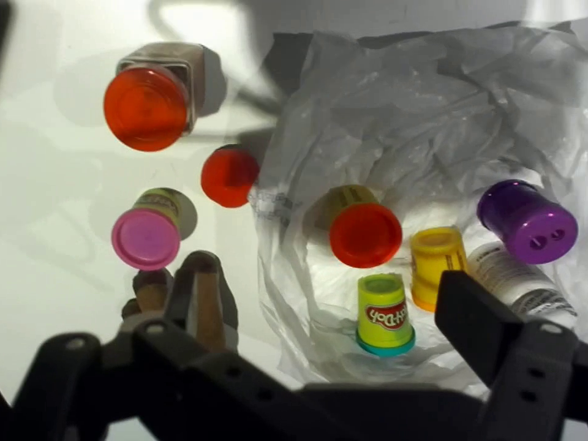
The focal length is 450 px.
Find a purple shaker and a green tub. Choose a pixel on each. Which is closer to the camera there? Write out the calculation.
Purple shaker: at (525, 221), depth ≈ 30.6 cm
Green tub: at (383, 313), depth ≈ 36.9 cm
Compare the depths: 30.6 < 36.9
Closer to the camera: purple shaker
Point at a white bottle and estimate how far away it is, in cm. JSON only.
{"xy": [504, 279], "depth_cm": 32.9}
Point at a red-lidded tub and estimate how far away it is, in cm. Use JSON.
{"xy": [365, 236], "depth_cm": 32.2}
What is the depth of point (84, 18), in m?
0.311
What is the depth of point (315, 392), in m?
0.096
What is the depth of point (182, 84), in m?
0.238
